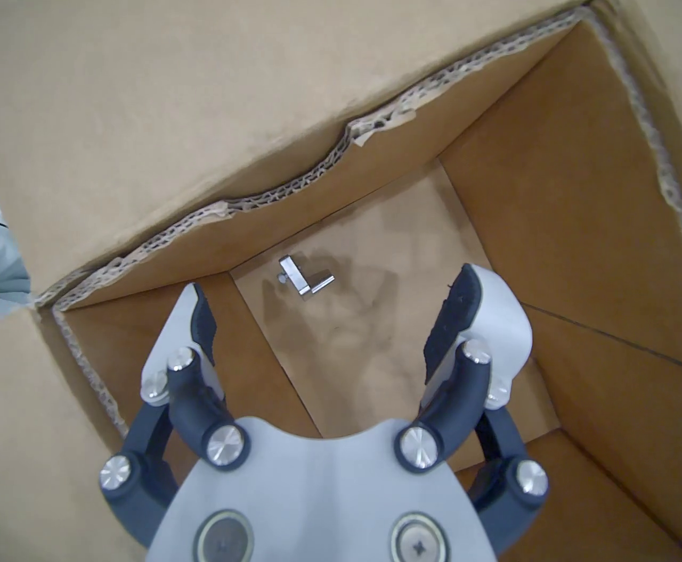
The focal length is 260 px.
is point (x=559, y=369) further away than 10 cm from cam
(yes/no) yes
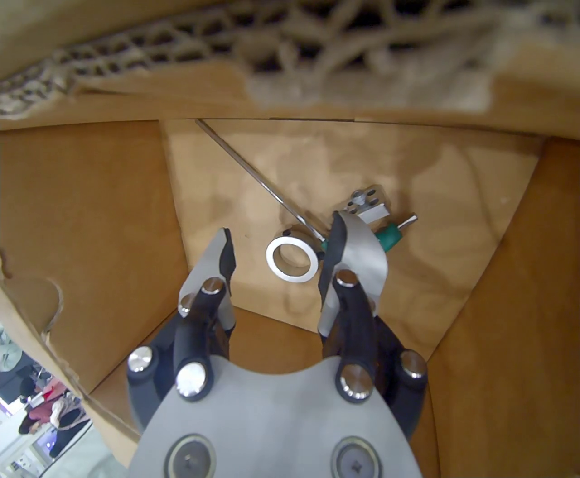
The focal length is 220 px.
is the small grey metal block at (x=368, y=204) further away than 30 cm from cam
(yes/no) no
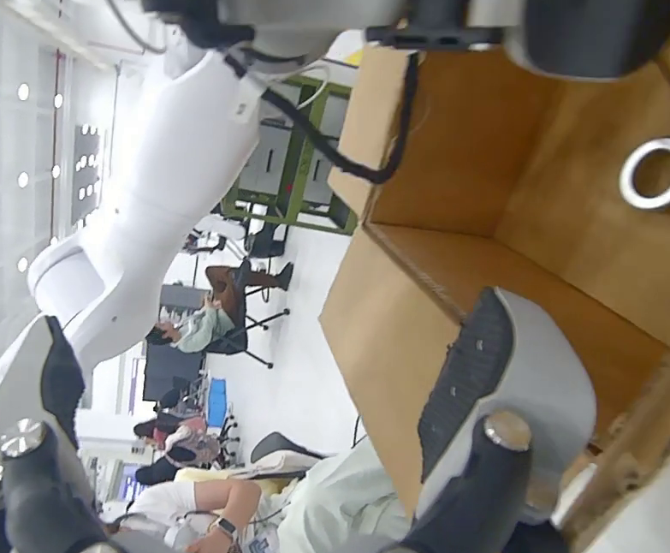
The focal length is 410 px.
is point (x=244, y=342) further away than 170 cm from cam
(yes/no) yes
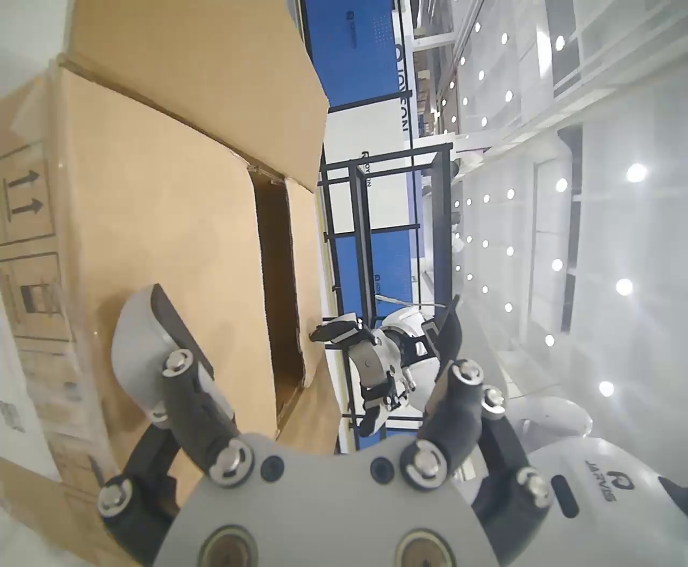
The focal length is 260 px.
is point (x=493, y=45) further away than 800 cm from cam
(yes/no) no
